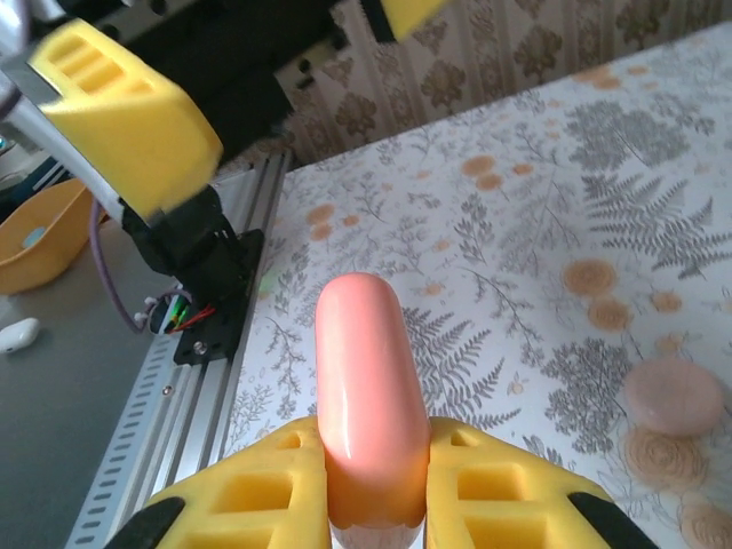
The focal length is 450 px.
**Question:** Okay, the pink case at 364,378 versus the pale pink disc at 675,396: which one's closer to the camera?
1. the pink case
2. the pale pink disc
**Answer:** 1

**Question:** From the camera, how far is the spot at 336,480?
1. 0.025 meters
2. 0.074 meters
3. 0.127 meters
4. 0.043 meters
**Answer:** 2

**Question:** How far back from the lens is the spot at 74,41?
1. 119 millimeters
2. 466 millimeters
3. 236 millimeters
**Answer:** 1

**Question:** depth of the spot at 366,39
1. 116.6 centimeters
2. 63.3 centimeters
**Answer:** 2

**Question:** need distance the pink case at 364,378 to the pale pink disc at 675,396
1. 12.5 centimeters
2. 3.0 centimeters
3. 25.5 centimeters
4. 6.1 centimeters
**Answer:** 3

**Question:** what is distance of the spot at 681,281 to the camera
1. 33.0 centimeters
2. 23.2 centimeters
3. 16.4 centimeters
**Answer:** 1

